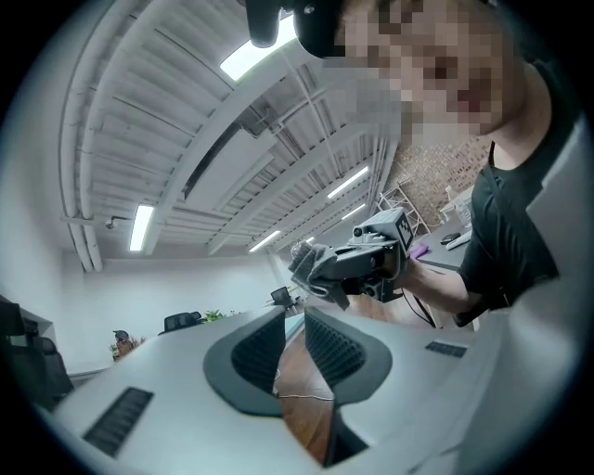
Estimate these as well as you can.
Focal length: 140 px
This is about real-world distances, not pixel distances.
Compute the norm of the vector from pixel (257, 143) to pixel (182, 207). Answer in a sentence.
The distance separating pixel (257, 143) and pixel (182, 207) is roughly 2.07 m.
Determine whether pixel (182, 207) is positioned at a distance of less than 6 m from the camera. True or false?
true
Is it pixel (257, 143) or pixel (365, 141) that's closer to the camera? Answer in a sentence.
Measured from the camera, the closer of pixel (257, 143) and pixel (365, 141) is pixel (257, 143).
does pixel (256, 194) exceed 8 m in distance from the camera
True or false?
false
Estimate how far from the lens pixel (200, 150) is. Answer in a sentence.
The camera is separated from pixel (200, 150) by 1.53 m.
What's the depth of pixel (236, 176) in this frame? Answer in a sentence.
In camera coordinates, pixel (236, 176) has a depth of 2.26 m.
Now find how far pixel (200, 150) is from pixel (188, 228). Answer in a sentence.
Going straight from pixel (188, 228) to pixel (200, 150) covers 2.36 m.
